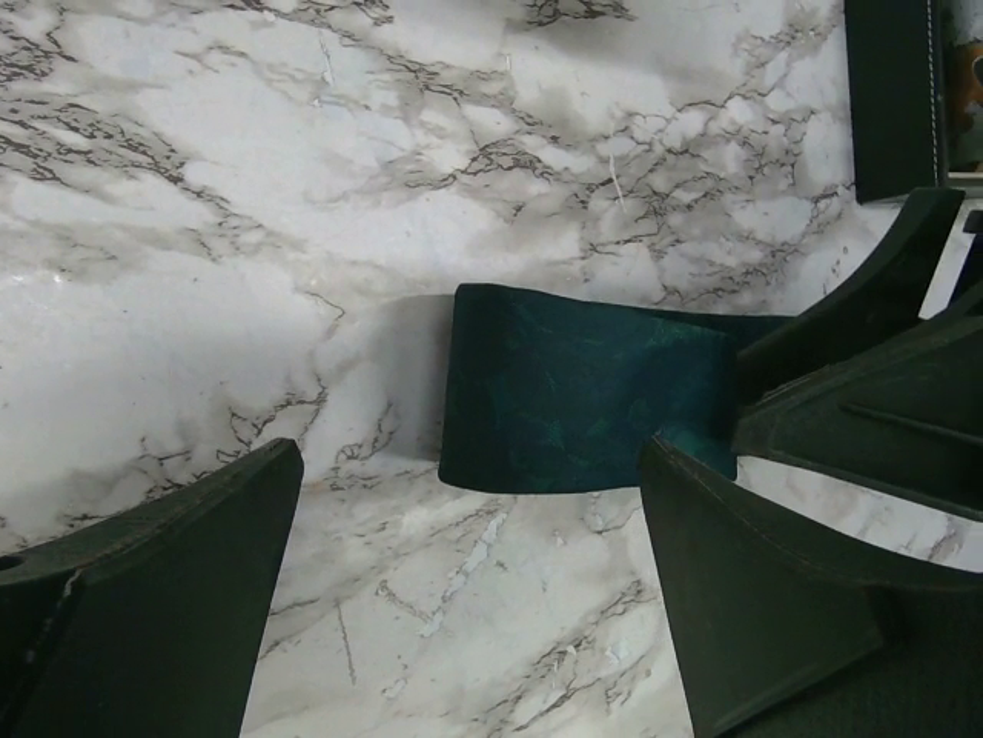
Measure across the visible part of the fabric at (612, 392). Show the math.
Real span ≈ 5.8 cm
Edge pixels: (601, 489), (622, 307)
Span in pixels = sqrt((622 - 601)^2 + (489 - 307)^2) = 183 px
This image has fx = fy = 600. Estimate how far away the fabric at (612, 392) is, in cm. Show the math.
Depth = focal length * real span / span in pixels = 600 * 5.8 / 183 = 19.0 cm
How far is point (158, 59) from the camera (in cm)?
17.0
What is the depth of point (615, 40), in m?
0.265
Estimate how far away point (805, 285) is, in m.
0.353
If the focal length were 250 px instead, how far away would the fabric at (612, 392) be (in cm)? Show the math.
Depth = focal length * real span / span in pixels = 250 * 5.8 / 183 = 7.9 cm
